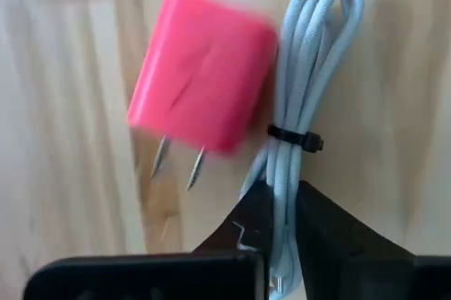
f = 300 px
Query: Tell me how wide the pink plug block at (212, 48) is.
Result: About 31 millimeters.
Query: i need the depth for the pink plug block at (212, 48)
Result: About 75 millimeters.
